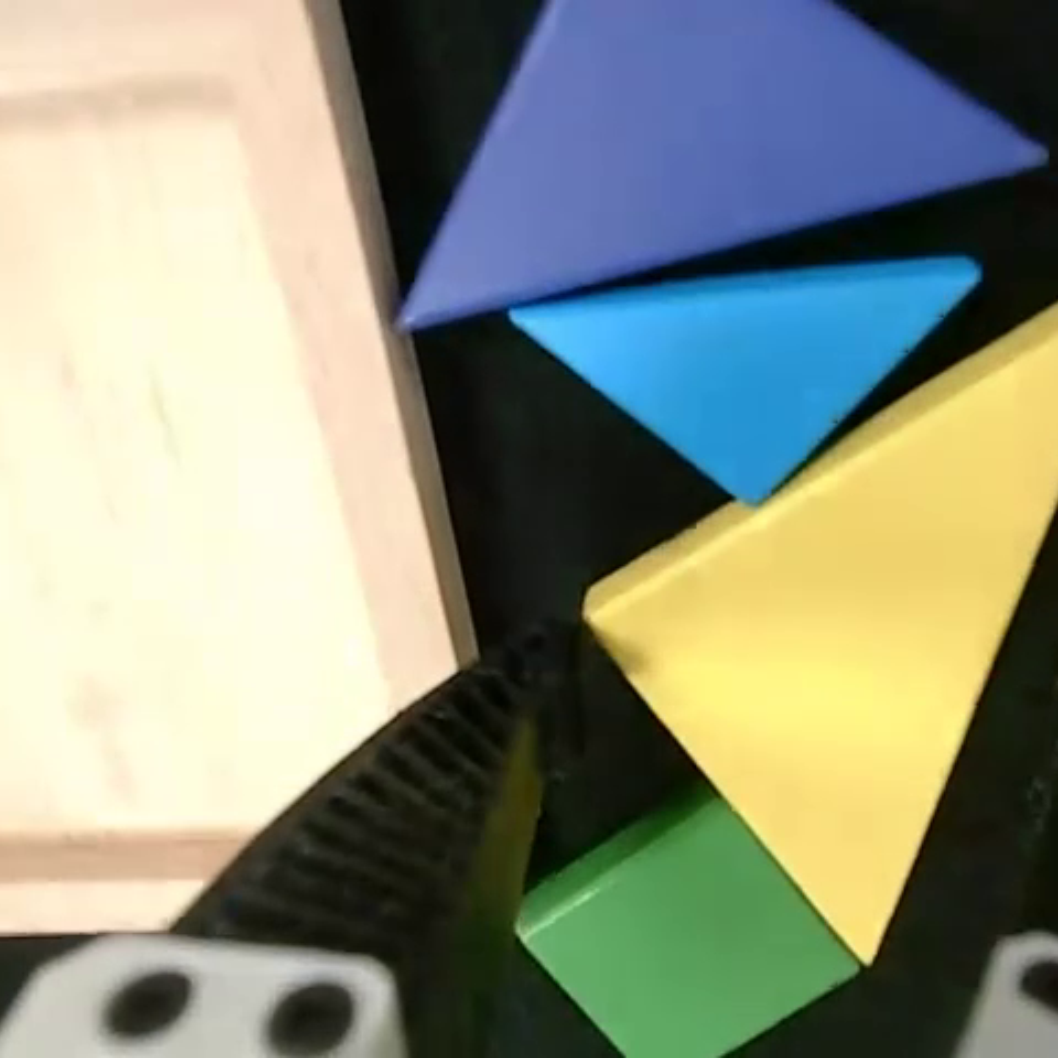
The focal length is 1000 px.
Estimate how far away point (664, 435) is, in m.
0.112
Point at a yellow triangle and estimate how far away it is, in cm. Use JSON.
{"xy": [810, 638], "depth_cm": 12.3}
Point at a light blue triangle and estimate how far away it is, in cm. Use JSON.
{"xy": [741, 369], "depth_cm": 10.8}
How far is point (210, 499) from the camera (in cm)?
12.5
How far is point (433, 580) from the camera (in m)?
0.124
